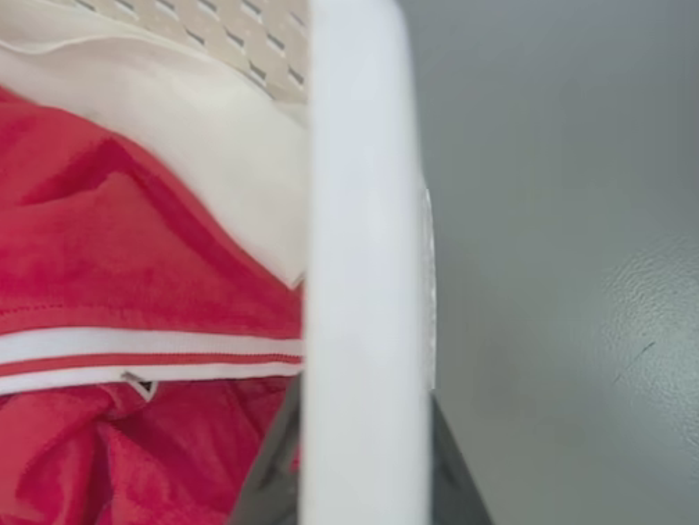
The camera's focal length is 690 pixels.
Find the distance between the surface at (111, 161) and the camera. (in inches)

approx. 7.1 inches

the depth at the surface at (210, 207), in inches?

approx. 6.9 inches

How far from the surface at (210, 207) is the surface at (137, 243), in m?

approx. 0.021 metres

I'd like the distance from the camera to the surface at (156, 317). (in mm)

approx. 162 millimetres

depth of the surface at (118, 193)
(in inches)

approx. 6.7 inches

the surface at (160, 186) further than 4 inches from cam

yes

